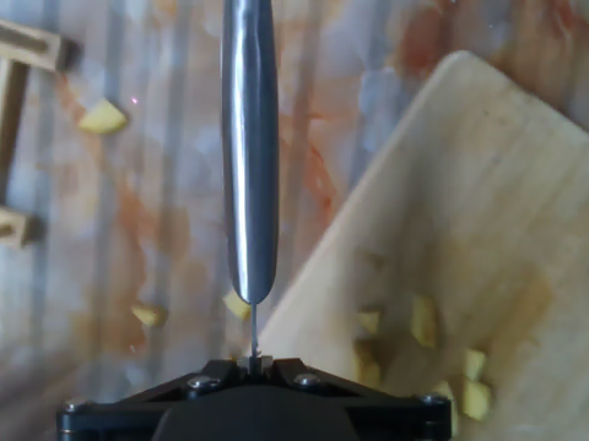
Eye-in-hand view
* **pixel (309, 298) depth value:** 34.7 cm.
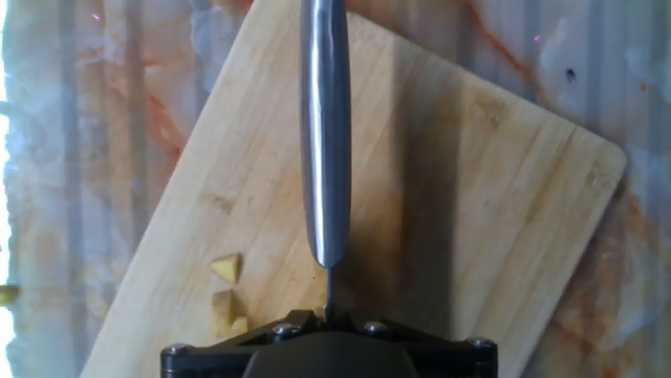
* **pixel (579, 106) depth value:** 29.4 cm.
